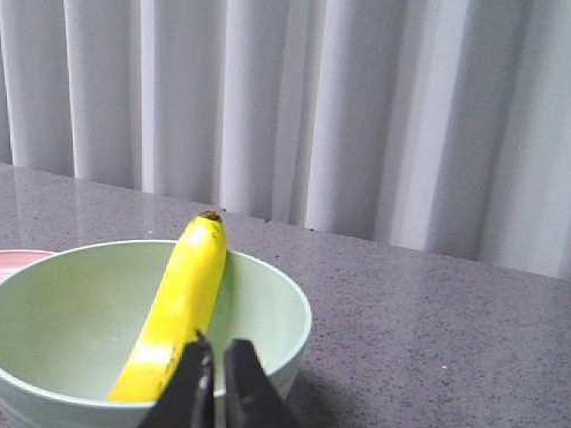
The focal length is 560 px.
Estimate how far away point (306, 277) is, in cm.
59.5
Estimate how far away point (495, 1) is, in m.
0.573
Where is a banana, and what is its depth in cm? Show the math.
Pixel: (173, 314)
Opposite edges: (153, 302), (209, 326)
Apparent size = √((209 − 153)² + (326 − 302)²) = 61 px
True size ≈ 4.0 cm
Depth = focal length × true size / apparent size = 560 × 4.0 / 61 = 36.7 cm
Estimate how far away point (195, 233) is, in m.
0.402
